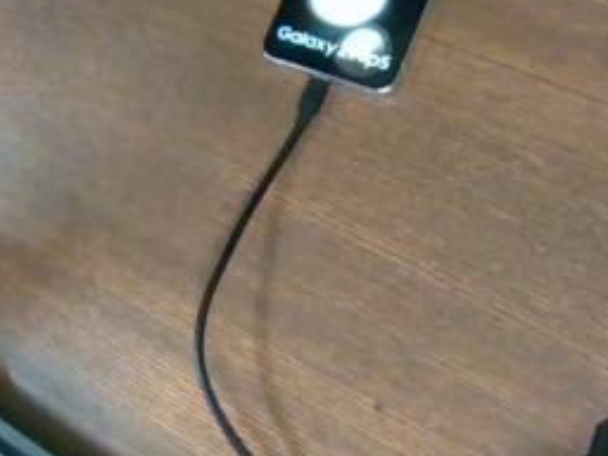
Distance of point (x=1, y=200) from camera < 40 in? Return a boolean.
true
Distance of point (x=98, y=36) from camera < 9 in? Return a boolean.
false
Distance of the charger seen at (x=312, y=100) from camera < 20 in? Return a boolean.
true
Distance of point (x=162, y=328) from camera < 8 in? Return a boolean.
false
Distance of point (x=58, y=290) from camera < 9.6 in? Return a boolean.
false
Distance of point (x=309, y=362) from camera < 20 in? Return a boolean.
true
